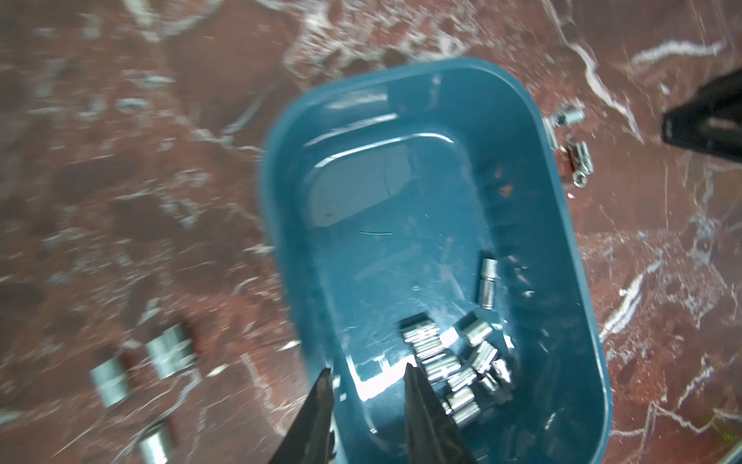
[request] Would moving the gripper 59 mm in its pointing direction leave it still before the shallow teal-blue plastic storage box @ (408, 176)? Answer in JSON.
[reply] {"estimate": true}
[request] Move the end effector until it points at the shallow teal-blue plastic storage box — how far in each direction, sideways and vertical? I need it in mm. Roughly is fine. Answer in JSON. Count left and down as positive.
[reply] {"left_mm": -29, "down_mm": -32}
